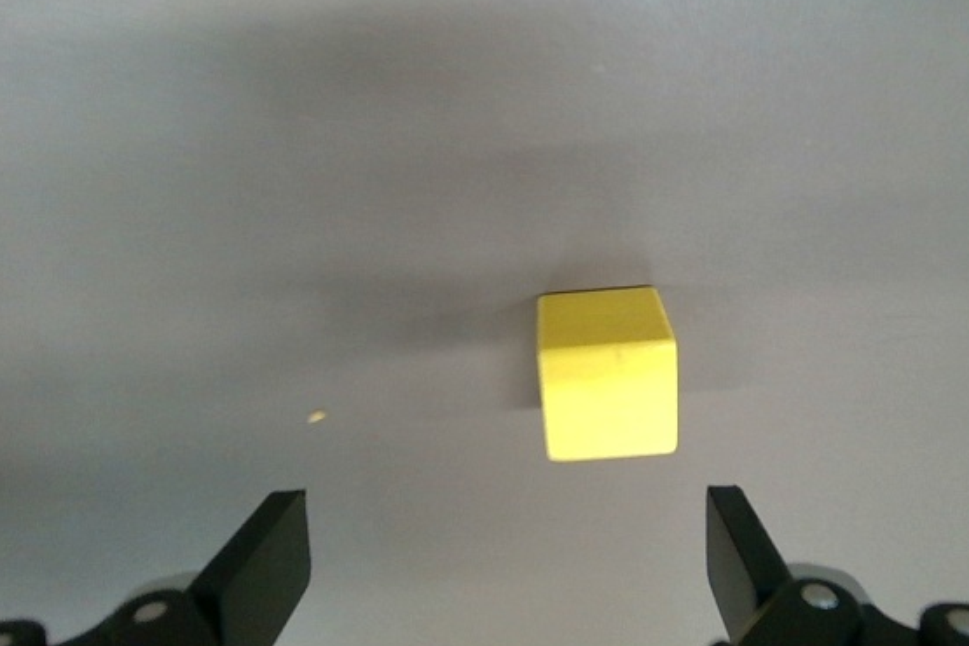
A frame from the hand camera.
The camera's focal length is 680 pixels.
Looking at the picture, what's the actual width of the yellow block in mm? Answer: 51
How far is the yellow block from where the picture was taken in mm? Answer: 250
